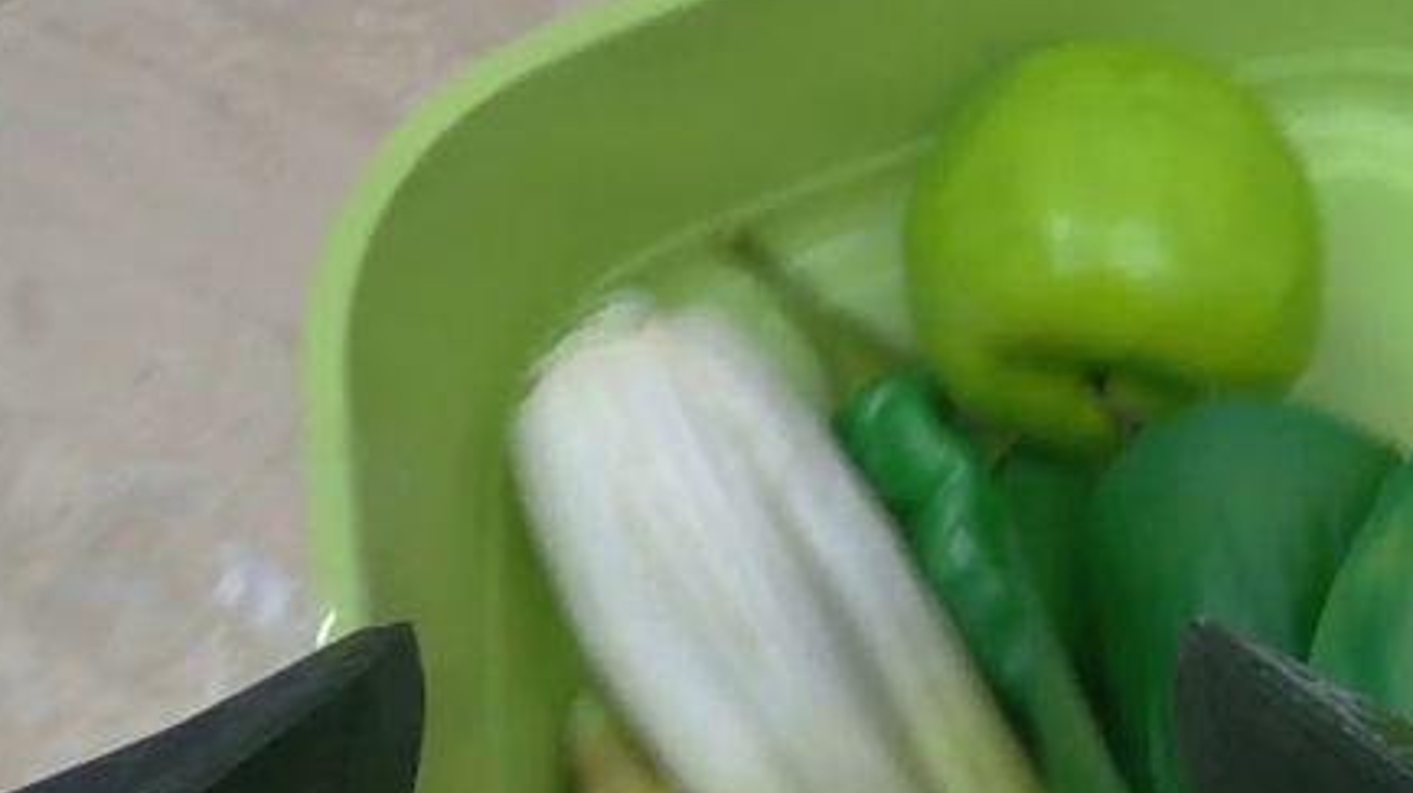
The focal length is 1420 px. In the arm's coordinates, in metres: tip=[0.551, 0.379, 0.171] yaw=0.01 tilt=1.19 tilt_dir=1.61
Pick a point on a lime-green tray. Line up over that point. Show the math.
Lime-green tray: pixel (399, 484)
Spot straight below the gripper: (831, 790)
Error right in the picture: about -0.073 m
Error up in the picture: about 0.048 m
Picture right, in the arm's axes = (cos(yaw), sin(yaw)) = (cos(0.01), sin(0.01)) = (1.000, 0.010)
Picture up, in the arm's axes = (-sin(yaw), cos(yaw)) = (-0.010, 1.000)
Move = error right * picture right + error up * picture up = -0.073 * (1.000, 0.010) + 0.048 * (-0.010, 1.000) = (-0.073, 0.047) m
Target = tip + move = (0.551, 0.379) + (-0.073, 0.047) = (0.478, 0.426) m
Distance to move = sqrt((-0.073)^2 + 0.047^2) = 0.087 m
Lined up before moving (within 0.02 m)? 0.087 >= 0.02, so no
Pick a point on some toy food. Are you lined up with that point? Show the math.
Toy food: pixel (1111, 230)
Spot straight below the gripper: (831, 790)
Error right in the picture: about 0.050 m
Error up in the picture: about 0.084 m
Picture right, in the arm's axes = (cos(yaw), sin(yaw)) = (cos(0.01), sin(0.01)) = (1.000, 0.010)
Picture up, in the arm's axes = (-sin(yaw), cos(yaw)) = (-0.010, 1.000)
Move = error right * picture right + error up * picture up = 0.050 * (1.000, 0.010) + 0.084 * (-0.010, 1.000) = (0.049, 0.085) m
Target = tip + move = (0.551, 0.379) + (0.049, 0.085) = (0.600, 0.464) m
Distance to move = sqrt(0.049^2 + 0.085^2) = 0.098 m
Lined up (within 0.02 m)? 0.098 >= 0.02, so no
